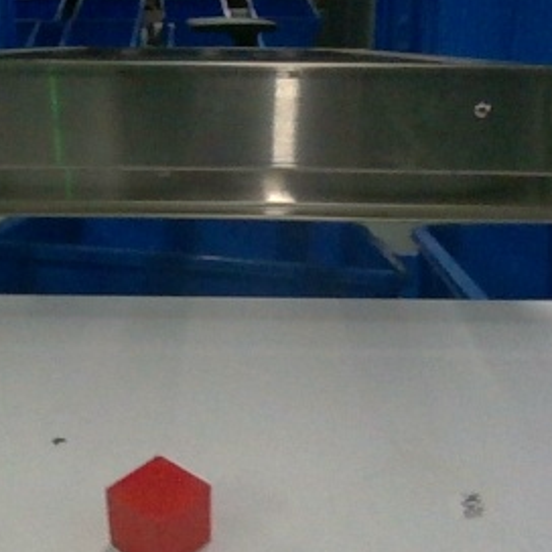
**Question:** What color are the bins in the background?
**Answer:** The bins in the background are blue.

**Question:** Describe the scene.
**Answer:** A red block sits on a pale, flat surface with a few dark marks on it. Behind it, a shiny metal beam or edge runs across the view, with blue containers in the background.

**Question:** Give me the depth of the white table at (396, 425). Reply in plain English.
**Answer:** It's roughly 0.474 m from the lens.

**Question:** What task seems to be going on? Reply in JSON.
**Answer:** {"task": "possibly picking up or placing a block", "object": "red block", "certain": false}

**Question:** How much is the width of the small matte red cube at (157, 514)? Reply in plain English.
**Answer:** Somewhere near 0.050 m.

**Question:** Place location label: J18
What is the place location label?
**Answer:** The place location label is J18.

